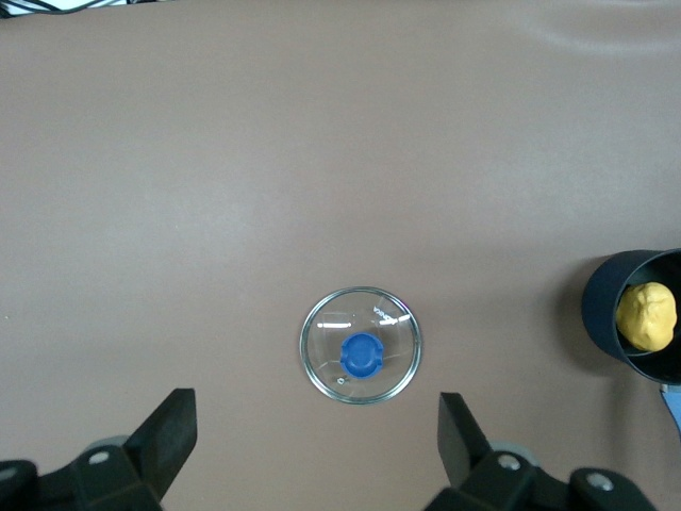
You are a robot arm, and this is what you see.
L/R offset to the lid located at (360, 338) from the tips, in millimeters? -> 31 millimeters to the right
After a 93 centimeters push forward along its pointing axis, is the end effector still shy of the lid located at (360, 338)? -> No
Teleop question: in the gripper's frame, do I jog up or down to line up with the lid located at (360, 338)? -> Down
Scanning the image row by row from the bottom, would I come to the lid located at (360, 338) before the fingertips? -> No
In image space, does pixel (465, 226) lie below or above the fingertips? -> Above
